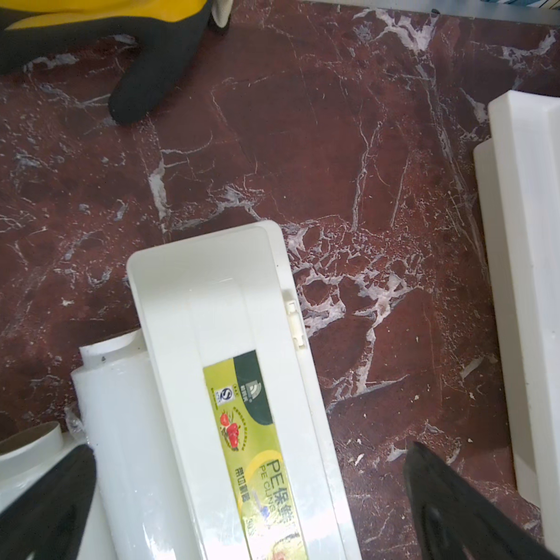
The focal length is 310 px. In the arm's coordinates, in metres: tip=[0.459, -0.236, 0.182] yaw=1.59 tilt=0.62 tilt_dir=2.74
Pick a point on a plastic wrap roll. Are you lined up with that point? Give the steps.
Plastic wrap roll: at (144, 502)
Spot straight below the gripper: (210, 395)
Gap right in the image ≈ -0.033 m
Gap up in the image ≈ -0.065 m
Image right, in the arm's axes = (cos(yaw), sin(yaw)) = (cos(1.59), sin(1.59)) = (-0.019, 1.000)
Image up, in the arm's axes = (-sin(yaw), cos(yaw)) = (-1.000, -0.019)
Move = gap right × image right + gap up × image up = -0.033 × (-0.019, 1.000) + (-0.065) × (-1.000, -0.019) = (0.066, -0.032) m
Target = tip + move = (0.459, -0.236) + (0.066, -0.032) = (0.525, -0.268) m
Distance to move = √(0.066² + (-0.032)²) = 0.073 m
Lined up (within 0.02 m)? 0.073 ≥ 0.02, so no
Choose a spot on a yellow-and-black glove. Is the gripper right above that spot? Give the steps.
Yellow-and-black glove: at (29, 30)
Spot straight below the gripper: (210, 395)
Gap right in the image ≈ -0.113 m
Gap up in the image ≈ 0.218 m
Image right, in the arm's axes = (cos(yaw), sin(yaw)) = (cos(1.59), sin(1.59)) = (-0.019, 1.000)
Image up, in the arm's axes = (-sin(yaw), cos(yaw)) = (-1.000, -0.019)
Move = gap right × image right + gap up × image up = -0.113 × (-0.019, 1.000) + 0.218 × (-1.000, -0.019) = (-0.216, -0.117) m
Target = tip + move = (0.459, -0.236) + (-0.216, -0.117) = (0.243, -0.353) m
Distance to move = √((-0.216)² + (-0.117)²) = 0.246 m
Lined up (within 0.02 m)? 0.246 ≥ 0.02, so no
